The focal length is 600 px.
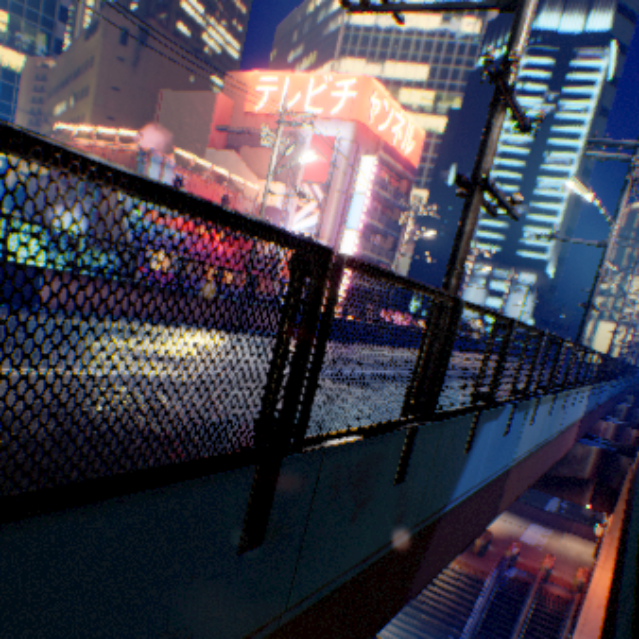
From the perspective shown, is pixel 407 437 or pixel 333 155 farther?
pixel 333 155

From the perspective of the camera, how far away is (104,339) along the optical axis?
1575cm

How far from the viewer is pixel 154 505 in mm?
2643

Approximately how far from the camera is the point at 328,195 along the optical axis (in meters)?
59.0

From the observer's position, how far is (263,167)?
61.0m

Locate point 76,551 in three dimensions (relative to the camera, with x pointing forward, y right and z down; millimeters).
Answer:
(2282, -978, 935)

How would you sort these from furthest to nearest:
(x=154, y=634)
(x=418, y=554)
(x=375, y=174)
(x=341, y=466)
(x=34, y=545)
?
1. (x=375, y=174)
2. (x=418, y=554)
3. (x=341, y=466)
4. (x=154, y=634)
5. (x=34, y=545)

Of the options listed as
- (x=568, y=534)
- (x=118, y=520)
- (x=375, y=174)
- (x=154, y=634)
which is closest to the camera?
(x=118, y=520)

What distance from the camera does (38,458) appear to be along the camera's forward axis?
6.24 m

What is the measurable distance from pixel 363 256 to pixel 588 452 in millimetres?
41572

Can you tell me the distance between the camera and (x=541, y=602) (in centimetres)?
3043

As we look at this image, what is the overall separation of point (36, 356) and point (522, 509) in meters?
41.8

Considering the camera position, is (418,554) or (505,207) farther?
(505,207)

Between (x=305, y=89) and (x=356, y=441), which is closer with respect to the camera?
(x=356, y=441)

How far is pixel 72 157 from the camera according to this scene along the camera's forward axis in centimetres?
184

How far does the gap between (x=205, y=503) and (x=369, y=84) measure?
196ft

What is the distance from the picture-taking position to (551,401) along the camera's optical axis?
46.8 feet

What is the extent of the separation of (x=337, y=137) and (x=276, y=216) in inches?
364

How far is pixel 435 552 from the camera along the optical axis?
8.04m

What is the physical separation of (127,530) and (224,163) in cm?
6174

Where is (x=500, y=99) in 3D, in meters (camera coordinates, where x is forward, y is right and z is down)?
(7.36, 2.02, -2.43)

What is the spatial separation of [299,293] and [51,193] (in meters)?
47.1

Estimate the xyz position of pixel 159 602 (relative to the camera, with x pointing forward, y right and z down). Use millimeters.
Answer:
(2822, -800, 1416)
